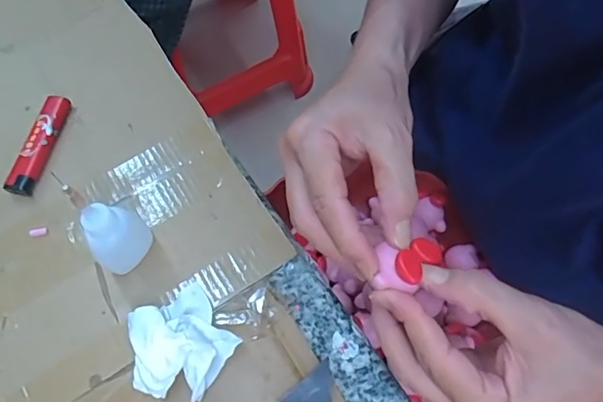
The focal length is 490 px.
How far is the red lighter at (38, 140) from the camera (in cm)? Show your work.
Opposite edges: (61, 97), (15, 195)
Physical size ~ 7.6 cm
Size in pixels = sqrt((61 - 15)**2 + (195 - 97)**2) = 108 px
Depth = focal length * physical size / size in pixels = 490 * 7.6 / 108 = 34.5 cm
